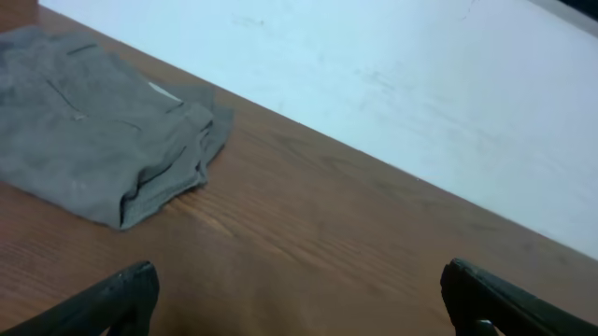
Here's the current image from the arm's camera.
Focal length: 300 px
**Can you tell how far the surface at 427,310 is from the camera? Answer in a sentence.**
The surface at 427,310 sits 35.1 centimetres from the camera.

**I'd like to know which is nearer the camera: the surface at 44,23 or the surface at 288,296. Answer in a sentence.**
The nearer to the camera, of the surface at 44,23 and the surface at 288,296, is the surface at 288,296.

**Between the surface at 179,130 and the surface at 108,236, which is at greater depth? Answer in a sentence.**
Measured from the camera, the farther of the surface at 179,130 and the surface at 108,236 is the surface at 179,130.

